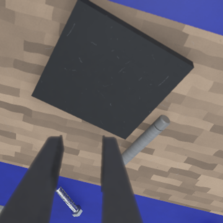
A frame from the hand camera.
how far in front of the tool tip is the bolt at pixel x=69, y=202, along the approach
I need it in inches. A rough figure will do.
5 in.
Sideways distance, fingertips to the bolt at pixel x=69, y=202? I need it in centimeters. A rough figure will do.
4 cm to the left.
